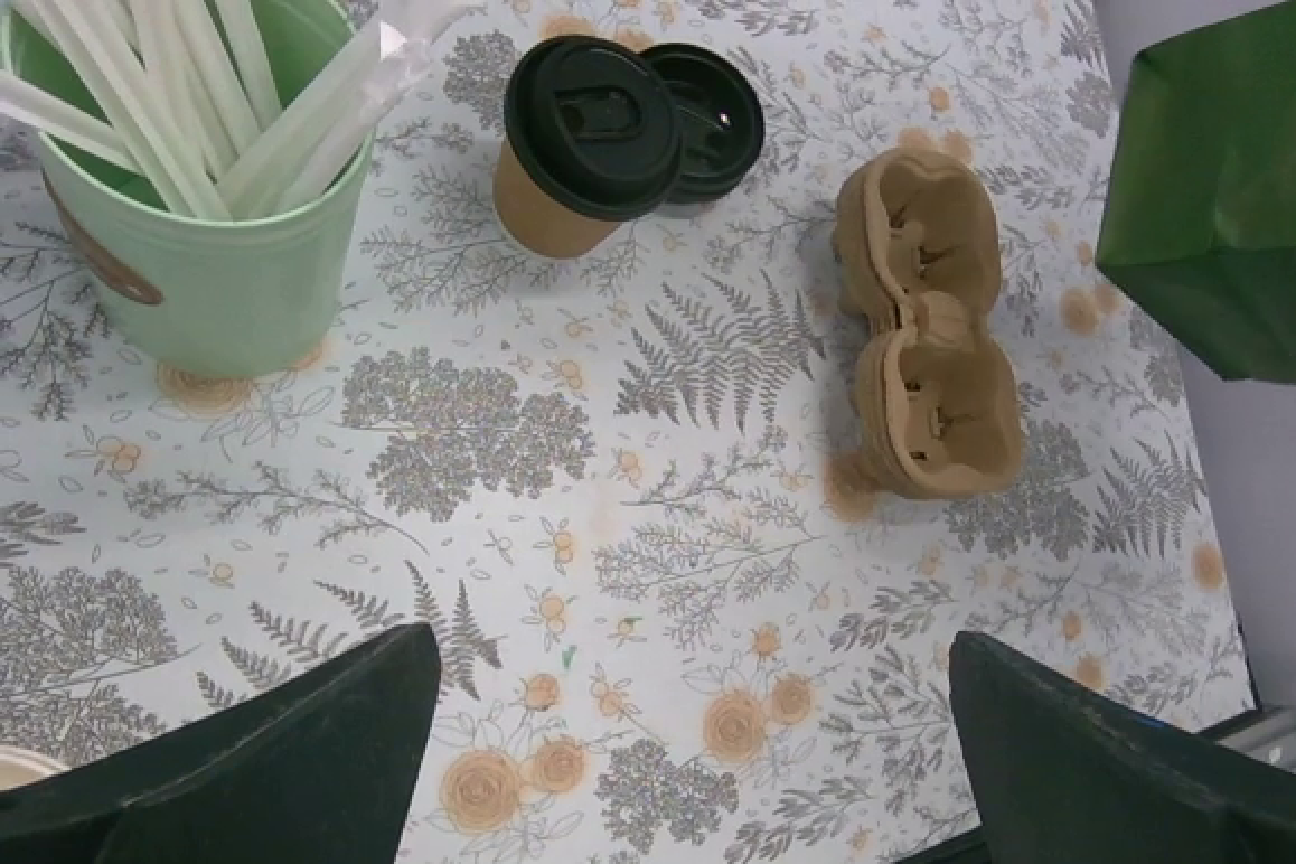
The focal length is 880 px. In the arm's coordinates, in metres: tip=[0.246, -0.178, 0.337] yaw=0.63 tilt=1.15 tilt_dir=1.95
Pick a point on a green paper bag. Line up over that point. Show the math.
Green paper bag: pixel (1270, 182)
Where the gripper would land: (380, 696)
Error right in the picture ≈ 0.306 m
Error up in the picture ≈ 0.215 m
Picture right, in the arm's axes = (cos(yaw), sin(yaw)) = (cos(0.63), sin(0.63)) = (0.808, 0.589)
Picture up, in the arm's axes = (-sin(yaw), cos(yaw)) = (-0.589, 0.808)
Move = error right × picture right + error up × picture up = 0.306 × (0.808, 0.589) + 0.215 × (-0.589, 0.808) = (0.121, 0.354) m
Target = tip + move = (0.246, -0.178) + (0.121, 0.354) = (0.367, 0.176) m
Distance to move = √(0.121² + 0.354²) = 0.374 m
Lined up before the move (within 0.02 m)? 0.374 ≥ 0.02, so no
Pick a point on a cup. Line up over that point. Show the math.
Cup: pixel (216, 298)
Where the gripper would land: (380, 696)
Error right in the picture ≈ -0.085 m
Error up in the picture ≈ 0.143 m
Picture right, in the arm's axes = (cos(yaw), sin(yaw)) = (cos(0.63), sin(0.63)) = (0.808, 0.589)
Picture up, in the arm's axes = (-sin(yaw), cos(yaw)) = (-0.589, 0.808)
Move = error right × picture right + error up × picture up = -0.085 × (0.808, 0.589) + 0.143 × (-0.589, 0.808) = (-0.153, 0.065) m
Target = tip + move = (0.246, -0.178) + (-0.153, 0.065) = (0.093, -0.113) m
Distance to move = √((-0.153)² + 0.065²) = 0.166 m
Lined up before the move (within 0.02 m)? 0.166 ≥ 0.02, so no
